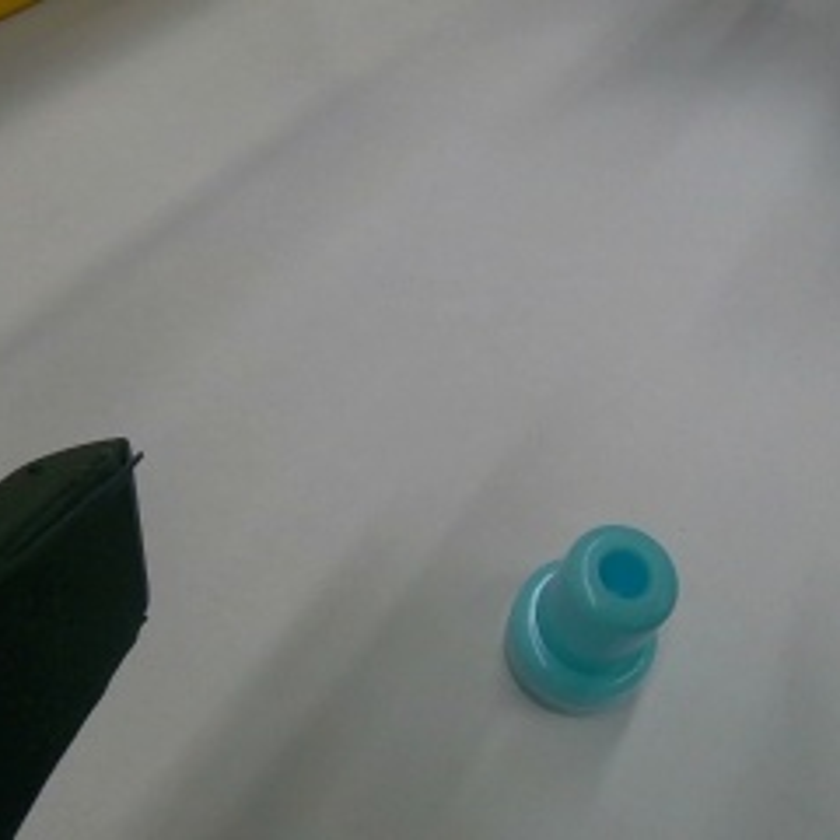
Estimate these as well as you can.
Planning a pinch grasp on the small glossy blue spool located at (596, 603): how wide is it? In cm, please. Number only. 2.5
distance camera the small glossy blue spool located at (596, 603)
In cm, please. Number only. 11.4
